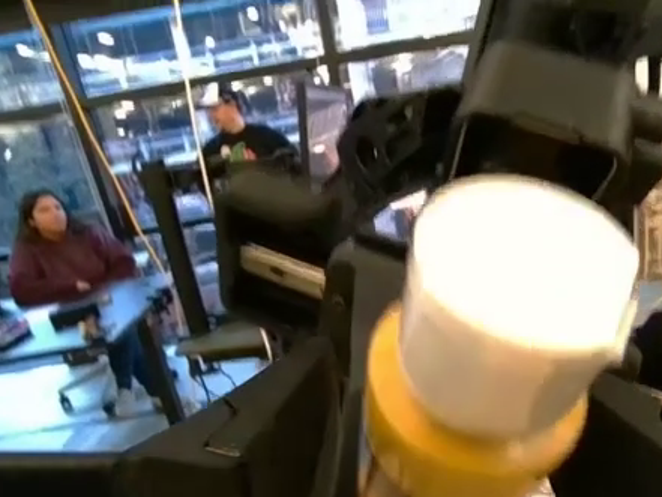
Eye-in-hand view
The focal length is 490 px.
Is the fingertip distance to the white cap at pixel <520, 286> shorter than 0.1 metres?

yes

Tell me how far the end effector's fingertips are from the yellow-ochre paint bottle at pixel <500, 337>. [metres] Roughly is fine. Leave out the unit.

0.06

